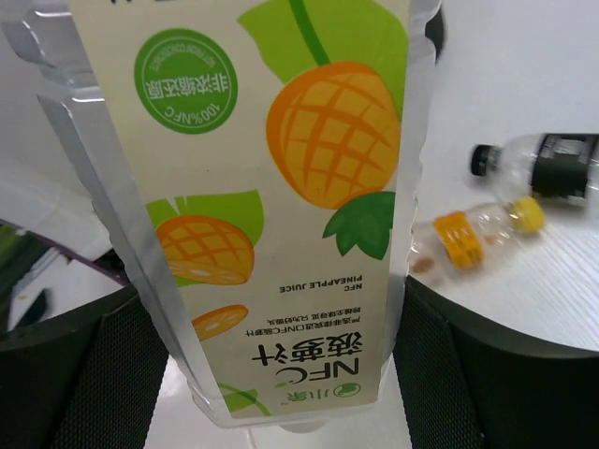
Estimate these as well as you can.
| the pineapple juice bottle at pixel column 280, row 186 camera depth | 0.076 metres |
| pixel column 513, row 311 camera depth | 0.335 metres |
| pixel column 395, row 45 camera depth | 0.064 metres |
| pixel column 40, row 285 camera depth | 0.863 metres |
